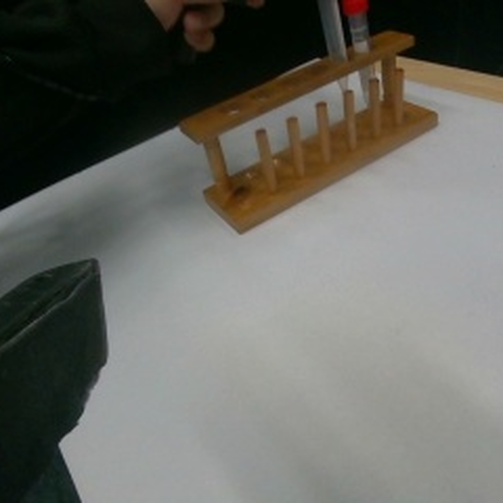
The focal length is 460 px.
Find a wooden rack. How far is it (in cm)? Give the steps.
Pixel: (252, 193)
Edge pixels: (213, 175), (403, 91)
Size in the image = √((403 - 213)² + (175 - 91)²) = 208 px
Real size ≈ 20.2 cm
Depth = focal length · real size / size in the image = 460 · 20.2 / 208 = 44.7 cm
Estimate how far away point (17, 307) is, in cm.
6.8
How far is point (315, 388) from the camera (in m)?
0.268
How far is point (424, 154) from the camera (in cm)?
43.1
